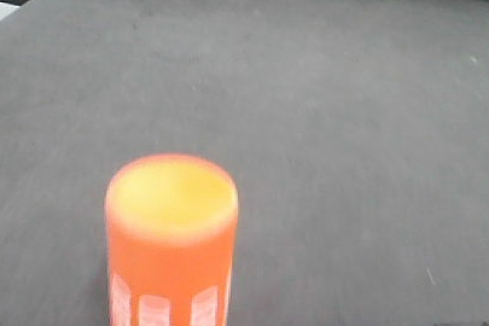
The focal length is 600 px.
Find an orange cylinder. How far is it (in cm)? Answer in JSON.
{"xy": [170, 204], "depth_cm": 22.1}
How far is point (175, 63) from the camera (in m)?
0.445
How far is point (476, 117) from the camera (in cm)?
42.7
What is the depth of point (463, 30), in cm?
55.4
